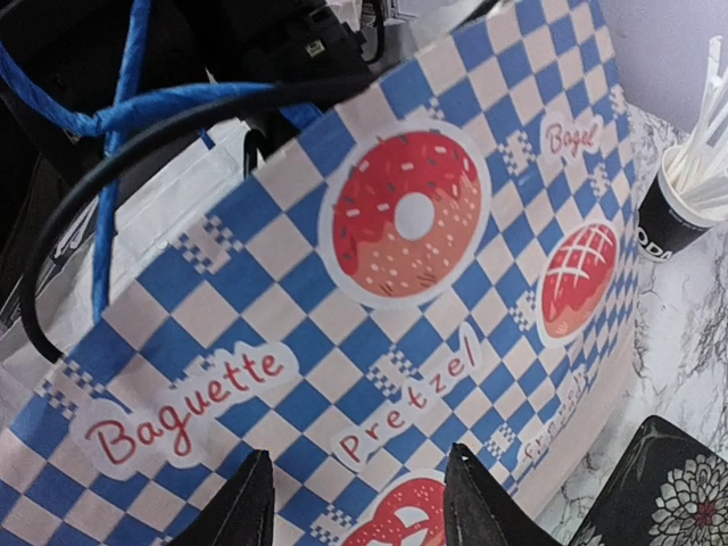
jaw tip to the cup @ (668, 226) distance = 37 cm.
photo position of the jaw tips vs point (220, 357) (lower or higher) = Lower.
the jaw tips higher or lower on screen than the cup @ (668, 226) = Lower.
